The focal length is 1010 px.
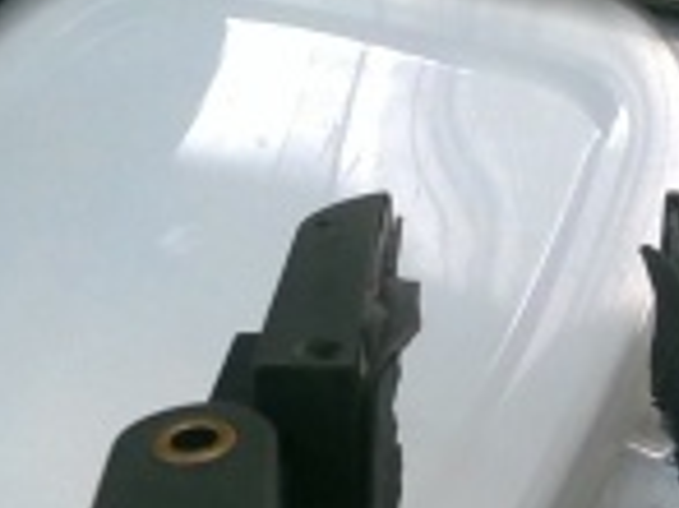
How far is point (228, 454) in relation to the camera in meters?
0.066

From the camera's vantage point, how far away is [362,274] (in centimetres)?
8.5

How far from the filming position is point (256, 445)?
66 mm

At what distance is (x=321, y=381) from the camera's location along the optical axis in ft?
0.239
